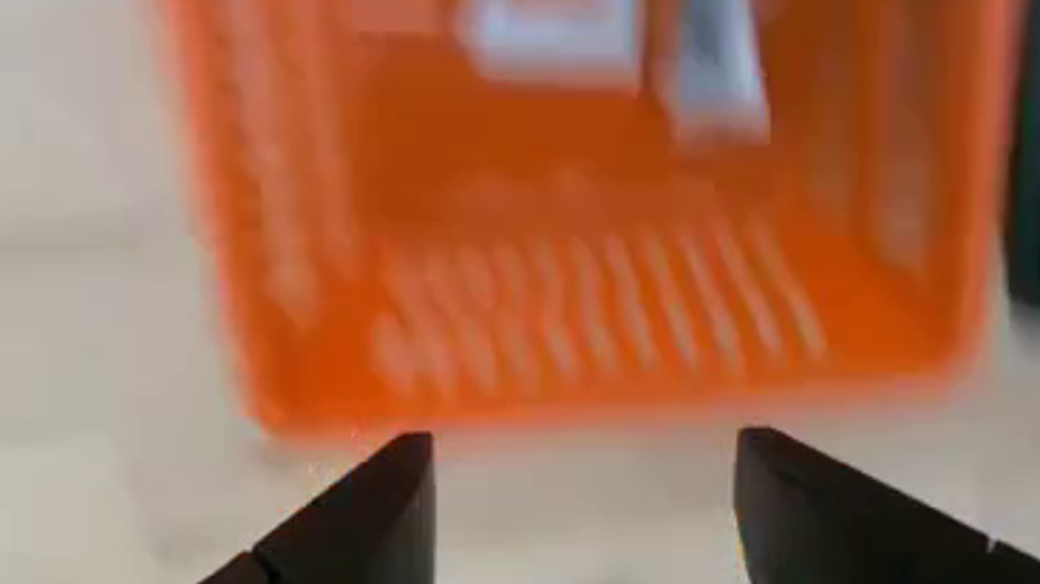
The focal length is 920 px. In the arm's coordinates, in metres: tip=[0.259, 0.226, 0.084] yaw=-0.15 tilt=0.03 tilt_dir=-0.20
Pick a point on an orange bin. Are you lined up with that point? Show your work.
Orange bin: at (571, 120)
Where the gripper would land: (546, 306)
Gap right in the picture ≈ 0.007 m
Gap up in the picture ≈ 0.027 m
Picture right, in the arm's axes = (cos(yaw), sin(yaw)) = (cos(-0.15), sin(-0.15)) = (0.989, -0.149)
Picture up, in the arm's axes = (-sin(yaw), cos(yaw)) = (0.149, 0.989)
Move = gap right · picture right + gap up · picture up = 0.007 · (0.989, -0.149) + 0.027 · (0.149, 0.989) = (0.011, 0.026) m
Goal = tip + move = (0.259, 0.226) + (0.011, 0.026) = (0.270, 0.252) m
Distance to move = √(0.011² + 0.026²) = 0.028 m
Lined up (within 0.02 m)? 0.028 ≥ 0.02, so no
